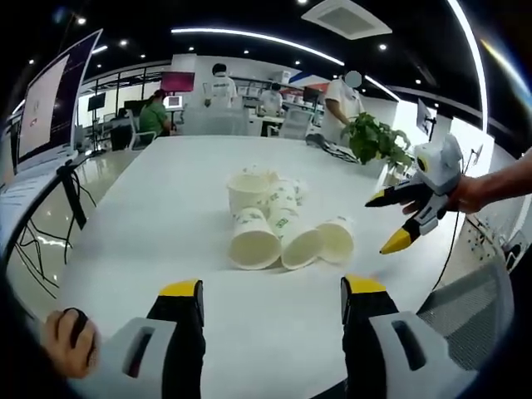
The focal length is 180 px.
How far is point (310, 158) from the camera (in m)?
0.858
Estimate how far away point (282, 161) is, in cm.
72.4
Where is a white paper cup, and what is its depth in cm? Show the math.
Location: (255, 247)
Edges: (233, 235), (279, 244)
Apparent span = √((279 - 233)² + (244 - 235)²) = 47 px
Actual span ≈ 6.2 cm
Depth = focal length · actual span / apparent span = 180 · 6.2 / 47 = 23.7 cm
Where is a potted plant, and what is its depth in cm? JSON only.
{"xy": [371, 137], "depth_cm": 67.0}
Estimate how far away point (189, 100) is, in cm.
352.0
